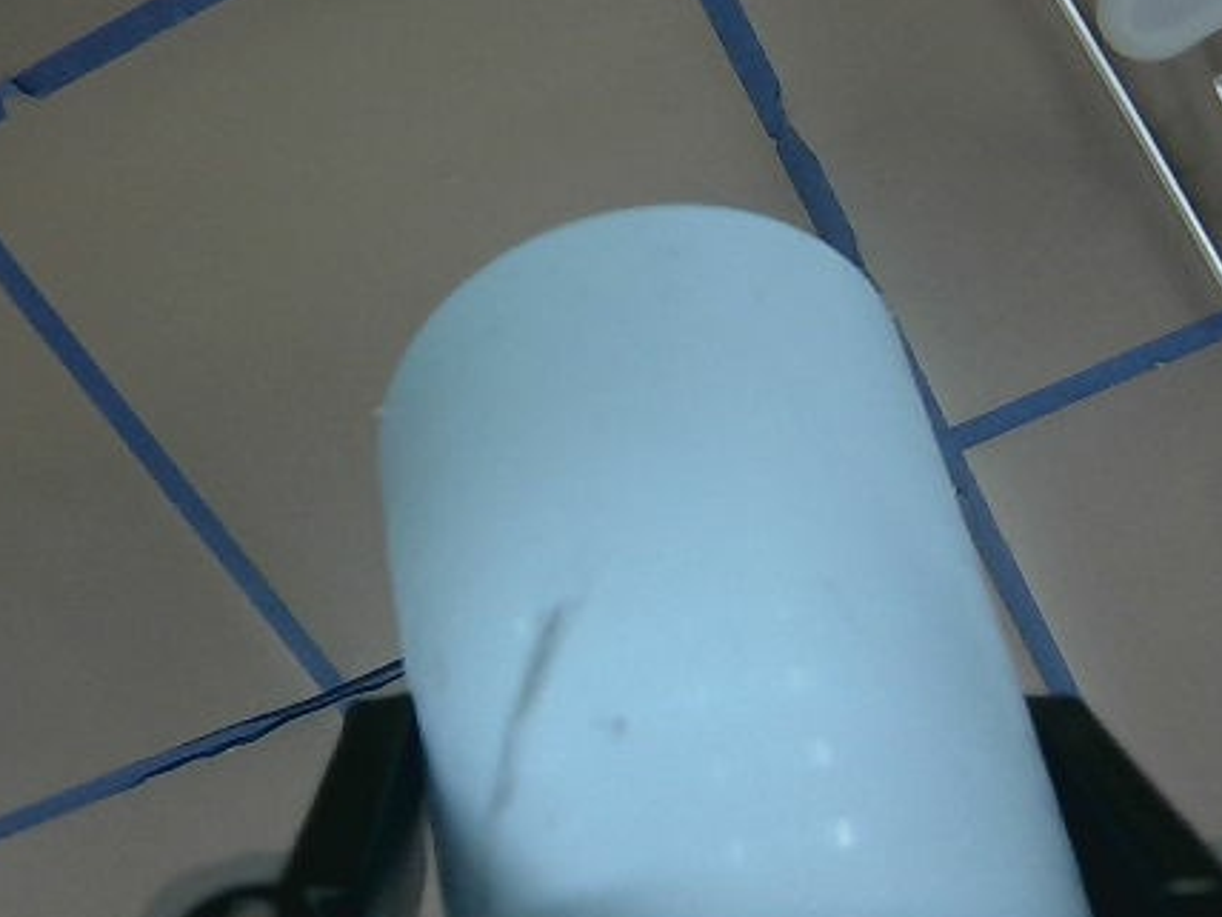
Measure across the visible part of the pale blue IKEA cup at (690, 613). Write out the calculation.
Real size ≈ 6.0 cm
Edges: (403, 663), (977, 564)
Apparent size = √((977 - 403)² + (663 - 564)²) = 582 px
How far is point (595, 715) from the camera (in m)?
0.11
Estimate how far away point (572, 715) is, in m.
0.12
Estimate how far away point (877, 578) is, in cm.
12.4
